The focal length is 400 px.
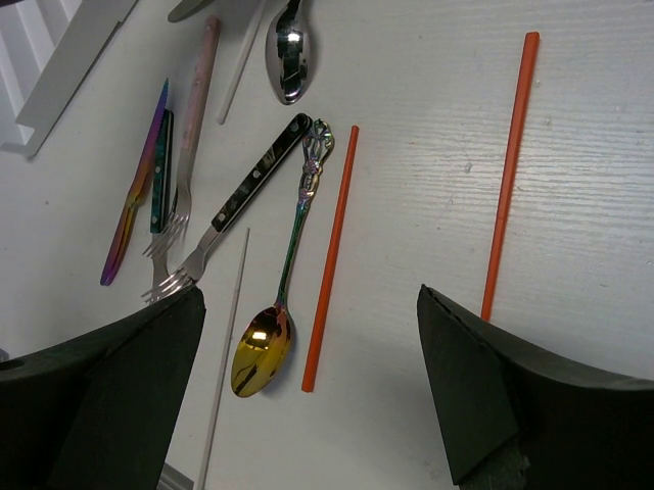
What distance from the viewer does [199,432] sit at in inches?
13.43

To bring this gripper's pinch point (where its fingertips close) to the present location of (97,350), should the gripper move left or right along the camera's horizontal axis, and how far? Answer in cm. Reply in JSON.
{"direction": "left", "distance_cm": 4.2}

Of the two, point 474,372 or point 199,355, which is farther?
point 199,355

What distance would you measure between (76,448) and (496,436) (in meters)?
0.08

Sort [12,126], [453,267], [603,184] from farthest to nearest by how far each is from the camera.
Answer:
[12,126] → [453,267] → [603,184]

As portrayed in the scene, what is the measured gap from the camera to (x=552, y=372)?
7.2cm

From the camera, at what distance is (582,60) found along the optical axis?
20.7cm

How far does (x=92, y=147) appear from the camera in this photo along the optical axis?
1.435 ft

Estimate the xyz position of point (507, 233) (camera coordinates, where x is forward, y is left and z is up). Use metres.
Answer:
(0.223, -0.101, 0.010)

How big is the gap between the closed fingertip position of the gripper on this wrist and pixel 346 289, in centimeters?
12.6

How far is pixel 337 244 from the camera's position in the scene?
0.911ft

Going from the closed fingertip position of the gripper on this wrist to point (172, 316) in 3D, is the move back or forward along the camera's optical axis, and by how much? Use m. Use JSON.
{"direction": "back", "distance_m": 0.031}

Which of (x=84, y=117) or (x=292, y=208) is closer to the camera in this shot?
(x=292, y=208)

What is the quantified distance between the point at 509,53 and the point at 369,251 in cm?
14.2

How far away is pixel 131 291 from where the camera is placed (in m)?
0.39

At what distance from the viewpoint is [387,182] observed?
0.26 m

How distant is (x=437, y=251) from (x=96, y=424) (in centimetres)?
20.2

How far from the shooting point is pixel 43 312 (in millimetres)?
483

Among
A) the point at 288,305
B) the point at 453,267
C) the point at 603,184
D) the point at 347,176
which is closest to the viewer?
the point at 603,184

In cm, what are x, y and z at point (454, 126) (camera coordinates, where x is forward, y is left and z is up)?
(24.0, -7.7, 7.5)

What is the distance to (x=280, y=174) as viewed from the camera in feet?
1.00

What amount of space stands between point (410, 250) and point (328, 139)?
3.88 inches

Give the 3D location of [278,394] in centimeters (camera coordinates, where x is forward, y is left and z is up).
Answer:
(30.0, 3.7, -10.8)

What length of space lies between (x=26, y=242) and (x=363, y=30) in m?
0.50

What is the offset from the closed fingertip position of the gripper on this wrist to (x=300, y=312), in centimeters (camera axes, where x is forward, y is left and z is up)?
(14.3, 1.3, -2.8)

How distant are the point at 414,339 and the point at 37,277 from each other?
48.3 cm

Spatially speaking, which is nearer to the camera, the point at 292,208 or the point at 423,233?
the point at 423,233
